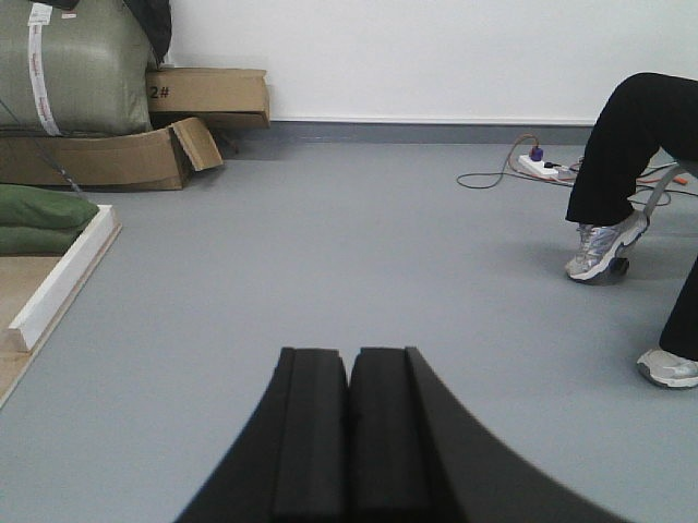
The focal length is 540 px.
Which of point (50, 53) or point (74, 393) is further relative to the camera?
point (50, 53)

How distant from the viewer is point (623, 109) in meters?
1.461

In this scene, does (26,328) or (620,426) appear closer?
(620,426)

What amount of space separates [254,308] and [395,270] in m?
0.480

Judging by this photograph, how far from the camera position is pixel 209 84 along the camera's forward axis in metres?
2.325

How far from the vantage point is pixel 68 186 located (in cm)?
221.3

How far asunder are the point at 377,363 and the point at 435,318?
1.479 metres

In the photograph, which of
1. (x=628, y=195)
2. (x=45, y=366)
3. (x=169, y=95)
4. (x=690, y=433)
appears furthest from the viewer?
(x=169, y=95)

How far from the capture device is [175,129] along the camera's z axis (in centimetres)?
215.4

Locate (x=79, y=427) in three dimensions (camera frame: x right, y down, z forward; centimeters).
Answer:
(-60.0, 41.3, 121.5)

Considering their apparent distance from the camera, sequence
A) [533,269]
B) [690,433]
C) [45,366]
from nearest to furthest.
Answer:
[690,433] → [45,366] → [533,269]

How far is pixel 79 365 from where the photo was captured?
1.379 metres

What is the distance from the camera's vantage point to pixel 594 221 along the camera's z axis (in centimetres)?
163.3

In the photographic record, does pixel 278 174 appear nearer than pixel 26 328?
No

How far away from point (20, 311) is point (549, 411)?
1434 mm

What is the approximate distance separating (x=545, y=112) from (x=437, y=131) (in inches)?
20.82

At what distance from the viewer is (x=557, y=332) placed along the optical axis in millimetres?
1528

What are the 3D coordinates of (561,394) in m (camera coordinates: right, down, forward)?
(0.522, 0.372, 1.330)

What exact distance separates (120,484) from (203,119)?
164.0 centimetres

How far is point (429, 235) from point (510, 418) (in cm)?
84.1

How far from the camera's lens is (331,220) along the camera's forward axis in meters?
2.057

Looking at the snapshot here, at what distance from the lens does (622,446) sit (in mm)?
1205

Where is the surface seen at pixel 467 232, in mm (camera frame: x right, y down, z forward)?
(442, -40, 1999)
